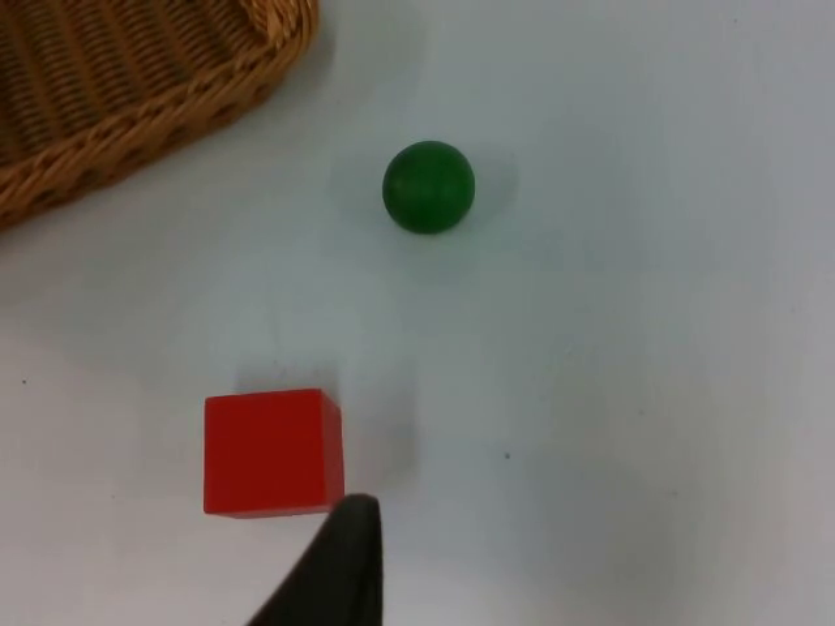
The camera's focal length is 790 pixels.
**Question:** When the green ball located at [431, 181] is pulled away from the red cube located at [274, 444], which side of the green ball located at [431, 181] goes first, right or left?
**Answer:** Right.

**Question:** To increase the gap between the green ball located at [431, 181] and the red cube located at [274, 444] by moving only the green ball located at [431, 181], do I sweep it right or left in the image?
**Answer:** Right.

